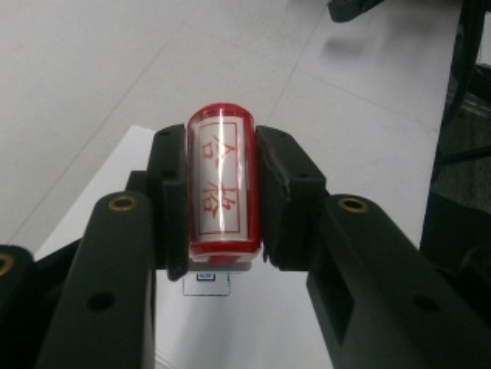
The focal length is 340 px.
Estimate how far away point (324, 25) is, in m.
0.28
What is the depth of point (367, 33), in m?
0.28
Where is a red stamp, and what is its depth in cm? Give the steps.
Position in the image: (223, 182)
Edges: (220, 103), (225, 264)
Size in the image = sqrt((225 - 220)**2 + (264 - 103)**2) = 161 px
True size ~ 5.1 cm
Distance = focal length * true size / size in the image = 340 * 5.1 / 161 = 10.8 cm
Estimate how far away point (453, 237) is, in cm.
32.0
